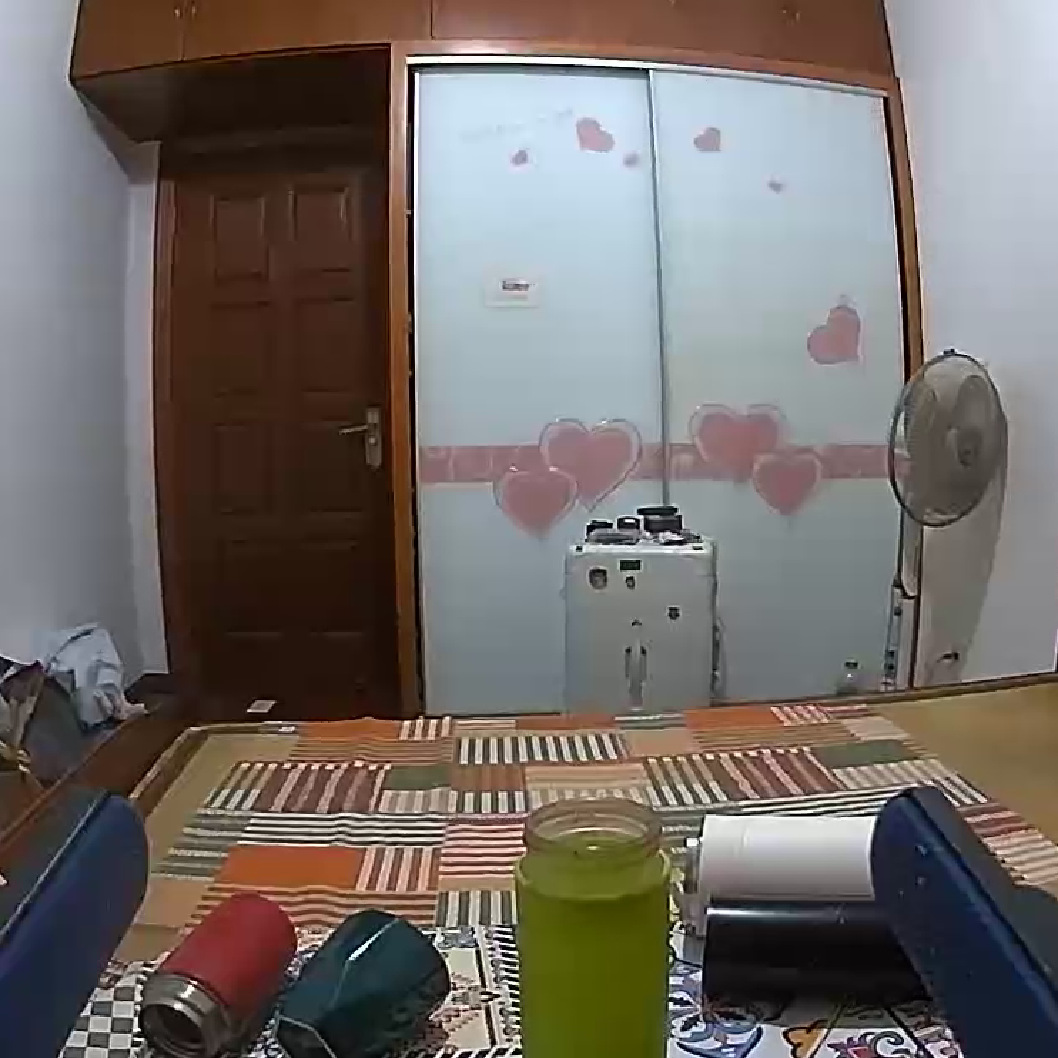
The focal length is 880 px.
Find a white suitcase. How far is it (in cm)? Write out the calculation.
Location: (639, 622)
Edge pixels: (565, 625), (715, 625)
Apparent size = 715 - 565 = 150 px
True size: about 36.4 cm
Distance = focal length * true size / apparent size = 880 * 36.4 / 150 = 213.5 cm
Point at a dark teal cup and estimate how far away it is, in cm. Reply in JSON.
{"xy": [365, 995], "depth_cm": 40.6}
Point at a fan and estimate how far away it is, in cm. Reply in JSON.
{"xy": [947, 444], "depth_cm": 193.8}
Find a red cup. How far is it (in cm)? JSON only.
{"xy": [221, 971], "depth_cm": 42.5}
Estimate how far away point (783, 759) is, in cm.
137.2
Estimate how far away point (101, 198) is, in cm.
255.5
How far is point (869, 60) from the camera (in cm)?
233.3
